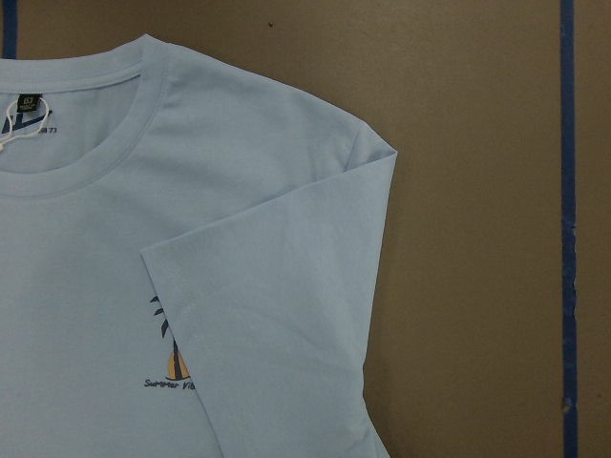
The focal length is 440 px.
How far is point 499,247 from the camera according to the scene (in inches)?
12.36

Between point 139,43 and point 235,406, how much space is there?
10.35 inches

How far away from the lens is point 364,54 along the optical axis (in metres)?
0.318

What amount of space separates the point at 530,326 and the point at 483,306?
3.6 centimetres

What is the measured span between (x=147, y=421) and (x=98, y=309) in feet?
0.274

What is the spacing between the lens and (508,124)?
31.7cm

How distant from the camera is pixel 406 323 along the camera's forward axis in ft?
1.021

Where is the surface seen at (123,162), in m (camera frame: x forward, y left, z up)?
(0.310, 0.128, 0.046)

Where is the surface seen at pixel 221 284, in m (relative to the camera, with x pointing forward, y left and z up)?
(0.307, 0.059, -0.040)

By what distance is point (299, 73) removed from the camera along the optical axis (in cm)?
31.6

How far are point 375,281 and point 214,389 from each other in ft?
0.439

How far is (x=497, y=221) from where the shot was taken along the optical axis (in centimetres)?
31.5

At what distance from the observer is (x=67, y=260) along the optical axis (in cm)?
30.6

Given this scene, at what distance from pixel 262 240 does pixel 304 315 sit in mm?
60

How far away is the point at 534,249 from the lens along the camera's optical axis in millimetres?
314

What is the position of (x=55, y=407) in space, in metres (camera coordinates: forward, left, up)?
(0.300, 0.171, -0.123)

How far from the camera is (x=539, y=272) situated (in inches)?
12.35

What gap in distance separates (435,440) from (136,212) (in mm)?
263
